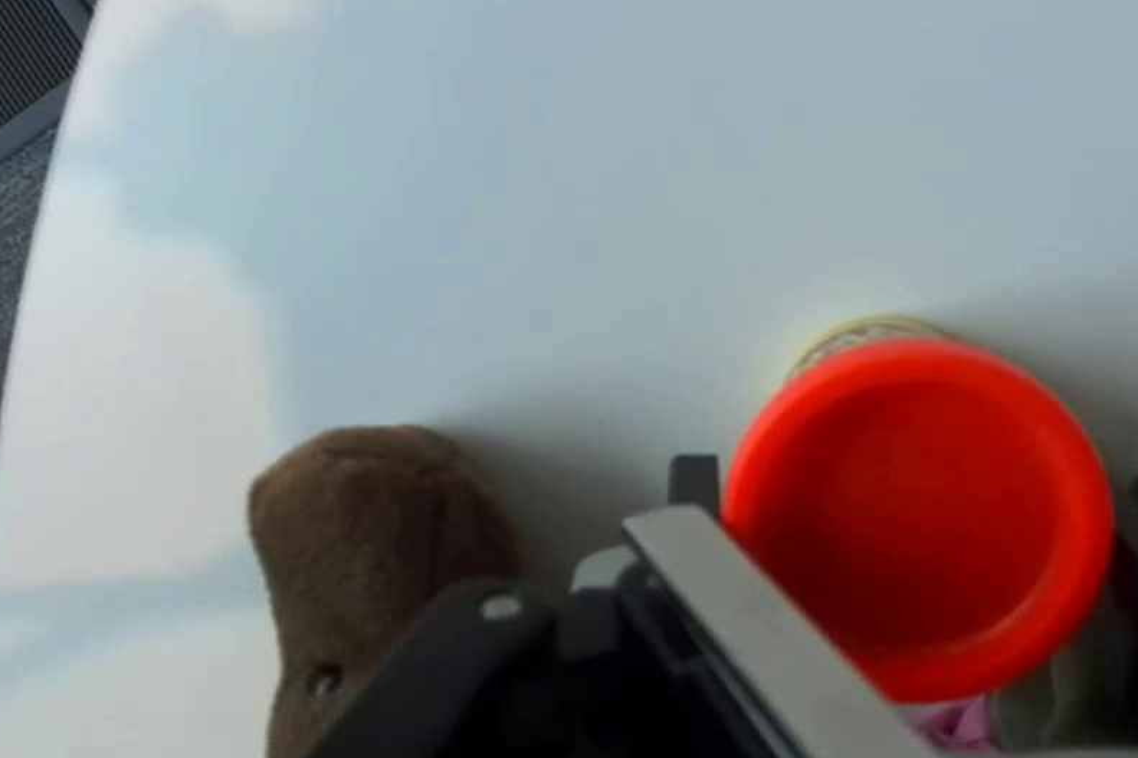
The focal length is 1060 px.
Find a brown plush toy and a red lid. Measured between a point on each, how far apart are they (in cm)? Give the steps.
Brown plush toy: at (374, 555), depth ≈ 16.3 cm
Red lid: at (921, 511), depth ≈ 14.5 cm
Gap across the image ≈ 8.1 cm
Depth gap = 16.3 − 14.5 = 1.8 cm
Distance = √(gap across the image² + depth gap²) = √(8.1² + 1.8²) = 8.3 cm
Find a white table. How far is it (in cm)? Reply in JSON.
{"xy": [779, 64], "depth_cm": 18.1}
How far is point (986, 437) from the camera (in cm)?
13.9
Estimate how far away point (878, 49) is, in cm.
17.9
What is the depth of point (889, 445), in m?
0.143
